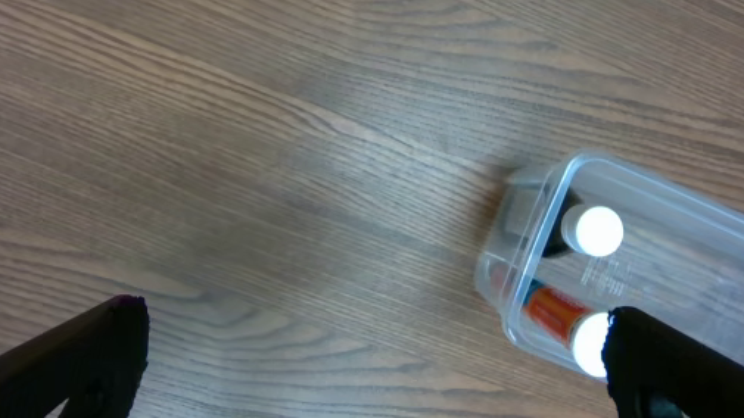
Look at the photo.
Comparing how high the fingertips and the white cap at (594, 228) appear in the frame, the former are lower.
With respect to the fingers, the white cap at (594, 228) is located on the right.
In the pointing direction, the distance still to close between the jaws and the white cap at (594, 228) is 162 millimetres.
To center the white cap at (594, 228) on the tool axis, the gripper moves 130 millimetres to the right and 91 millimetres down.
